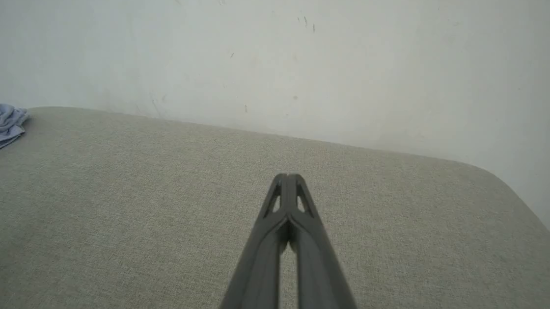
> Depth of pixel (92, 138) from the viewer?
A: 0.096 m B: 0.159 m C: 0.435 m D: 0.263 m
C: 0.435 m
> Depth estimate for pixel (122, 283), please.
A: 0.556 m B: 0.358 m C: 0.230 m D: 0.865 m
C: 0.230 m
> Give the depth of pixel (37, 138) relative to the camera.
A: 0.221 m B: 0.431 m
B: 0.431 m
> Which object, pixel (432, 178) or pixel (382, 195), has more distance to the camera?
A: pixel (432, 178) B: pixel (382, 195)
A: pixel (432, 178)
